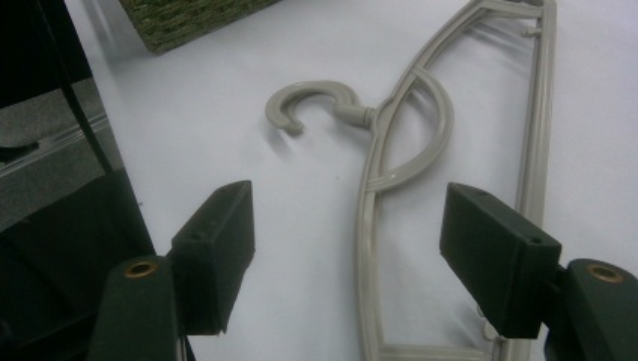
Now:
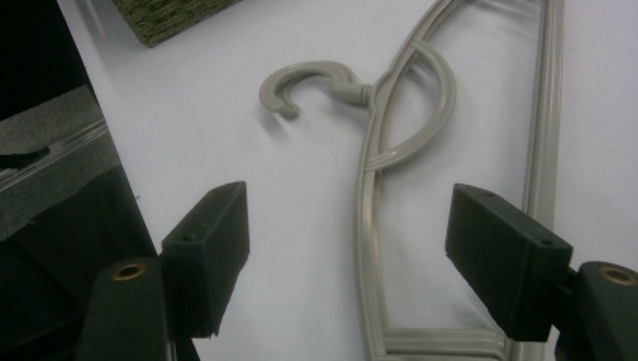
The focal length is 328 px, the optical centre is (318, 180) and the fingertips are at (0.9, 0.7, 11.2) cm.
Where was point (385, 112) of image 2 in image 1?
[387, 135]
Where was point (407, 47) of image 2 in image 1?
[408, 74]
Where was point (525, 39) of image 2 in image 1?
[519, 73]
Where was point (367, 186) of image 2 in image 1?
[368, 206]
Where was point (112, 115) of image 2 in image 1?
[115, 117]
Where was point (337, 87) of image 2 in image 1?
[341, 109]
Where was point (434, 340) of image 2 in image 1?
[426, 357]
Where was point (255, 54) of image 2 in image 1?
[261, 70]
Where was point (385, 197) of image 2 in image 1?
[384, 217]
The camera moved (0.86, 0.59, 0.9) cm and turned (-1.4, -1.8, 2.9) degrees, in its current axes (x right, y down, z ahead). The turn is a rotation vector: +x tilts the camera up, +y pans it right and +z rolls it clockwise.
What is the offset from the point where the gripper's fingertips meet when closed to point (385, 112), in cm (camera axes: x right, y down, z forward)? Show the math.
Match in image 1: (387, 135)
Lens distortion: small, but the shift is too small to rely on once the turn is undone
Estimated depth: about 22.7 cm
Right of the camera = (x - centre x) * depth / focal length = (385 - 318) * 22.7 / 328 = 4.6 cm
Down from the camera = (y - centre y) * depth / focal length = (112 - 180) * 22.7 / 328 = -4.7 cm
Offset = (right, down, depth) - fingertips = (4.6, -4.7, 22.7) - (0.9, 0.7, 11.2) = (3.7, -5.4, 11.5) cm
Between the fingers? no
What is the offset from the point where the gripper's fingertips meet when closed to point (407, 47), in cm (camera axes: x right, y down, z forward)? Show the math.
Match in image 1: (408, 74)
Lens distortion: small
With the camera's turn undone = (408, 74) rotated by (1.4, 1.8, -2.9) degrees = (414, 59)
Disparity in y = 59 - 47 = 12 px
Pixels from centre = 59 - 180 = -121 px
Depth = (focal length * move down - pixels from centre * move ahead) / disparity = (328 * 0.59 - (-121) * 0.9) / 12 = (193.52 - (-108.9)) / 12 = 302.42 / 12 = 25.2 cm
Right of the camera = (x - centre x) * depth / focal length = (407 - 318) * 25.2 / 328 = 6.8 cm
Down from the camera = (y - centre y) * depth / focal length = (47 - 180) * 25.2 / 328 = -10.2 cm
Offset = (right, down, depth) - fingertips = (6.8, -10.2, 25.2) - (0.9, 0.7, 11.2) = (5.9, -10.9, 14.0) cm
Between the fingers? no
